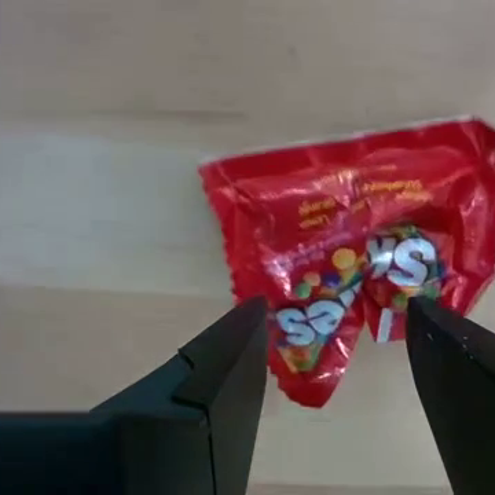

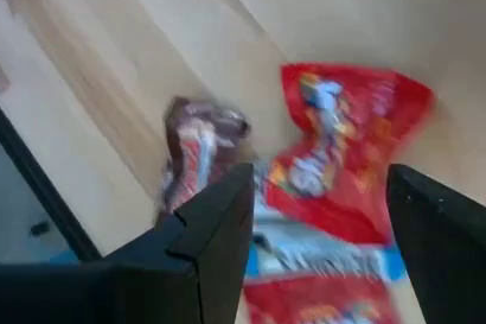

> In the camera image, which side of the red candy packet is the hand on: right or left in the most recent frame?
left
